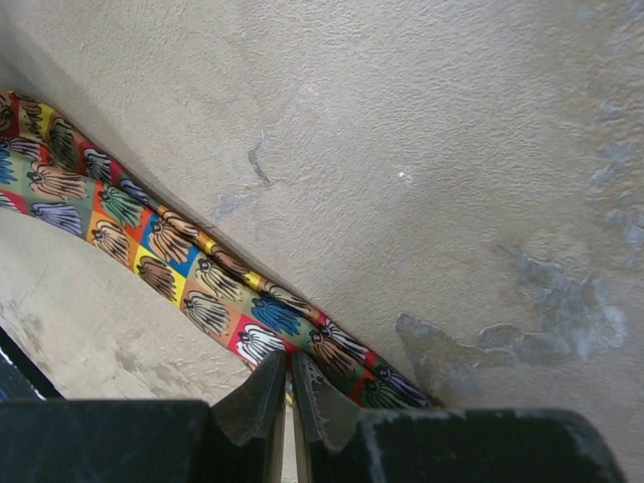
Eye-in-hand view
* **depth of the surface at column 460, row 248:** 4.4 in.
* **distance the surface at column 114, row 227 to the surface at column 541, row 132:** 5.4 in.
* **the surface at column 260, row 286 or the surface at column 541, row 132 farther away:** The surface at column 260, row 286.
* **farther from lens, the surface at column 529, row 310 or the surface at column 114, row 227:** The surface at column 114, row 227.
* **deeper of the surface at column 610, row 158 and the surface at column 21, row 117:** The surface at column 21, row 117.
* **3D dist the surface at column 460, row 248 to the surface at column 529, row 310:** 0.9 in.
